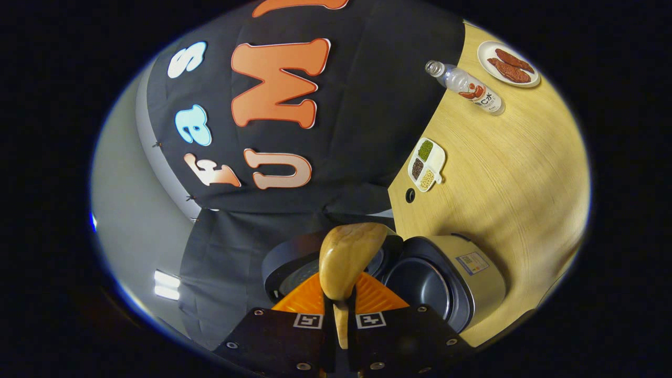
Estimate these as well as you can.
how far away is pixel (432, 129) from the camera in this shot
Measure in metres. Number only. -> 0.464
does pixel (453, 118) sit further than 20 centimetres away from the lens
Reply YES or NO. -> YES
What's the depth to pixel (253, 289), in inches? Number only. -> 30.3
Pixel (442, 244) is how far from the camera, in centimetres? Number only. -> 21.3
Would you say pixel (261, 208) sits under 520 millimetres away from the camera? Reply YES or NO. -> NO
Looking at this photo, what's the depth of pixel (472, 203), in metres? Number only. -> 0.297
